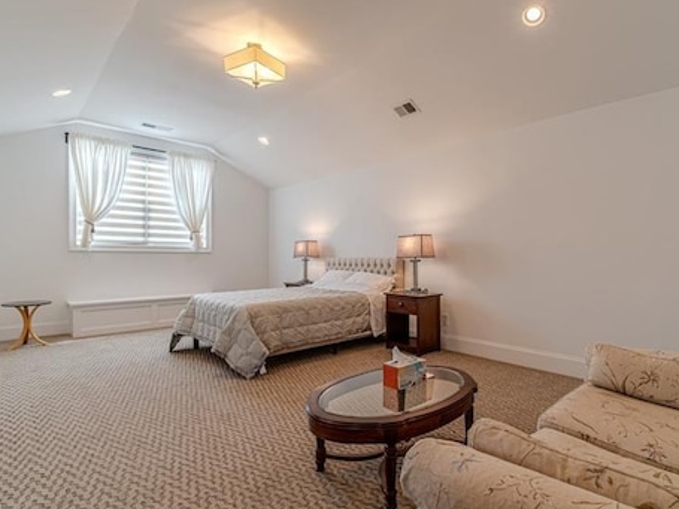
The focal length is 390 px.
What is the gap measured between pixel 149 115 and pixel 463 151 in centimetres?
416

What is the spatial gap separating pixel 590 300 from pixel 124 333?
19.0 feet

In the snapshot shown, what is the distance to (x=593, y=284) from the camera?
10.7ft

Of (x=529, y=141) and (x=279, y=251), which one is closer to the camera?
(x=529, y=141)

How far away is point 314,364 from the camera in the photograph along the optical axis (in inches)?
161

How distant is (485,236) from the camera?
4.07 meters

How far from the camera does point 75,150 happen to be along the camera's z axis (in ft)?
19.1

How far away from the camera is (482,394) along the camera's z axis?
9.92ft

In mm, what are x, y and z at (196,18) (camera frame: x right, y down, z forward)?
(-1118, -1889, 3245)

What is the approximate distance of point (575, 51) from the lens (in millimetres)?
2874

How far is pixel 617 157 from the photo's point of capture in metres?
3.11

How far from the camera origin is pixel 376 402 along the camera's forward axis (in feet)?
6.76

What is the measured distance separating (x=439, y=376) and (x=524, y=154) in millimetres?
2554

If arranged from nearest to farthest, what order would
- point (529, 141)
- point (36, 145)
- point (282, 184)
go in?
point (529, 141), point (36, 145), point (282, 184)

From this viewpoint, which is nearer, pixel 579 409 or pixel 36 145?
pixel 579 409

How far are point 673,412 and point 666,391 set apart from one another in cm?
10

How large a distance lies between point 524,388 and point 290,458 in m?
2.02

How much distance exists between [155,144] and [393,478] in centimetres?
637

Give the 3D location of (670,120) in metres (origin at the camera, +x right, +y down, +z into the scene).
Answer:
(2.63, -1.06, 2.82)

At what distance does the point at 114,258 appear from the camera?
20.3 ft

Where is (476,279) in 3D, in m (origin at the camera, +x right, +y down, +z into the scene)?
(1.54, 0.28, 4.17)

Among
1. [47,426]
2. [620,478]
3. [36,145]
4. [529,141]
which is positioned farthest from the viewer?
[36,145]

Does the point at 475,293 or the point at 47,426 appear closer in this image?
the point at 47,426
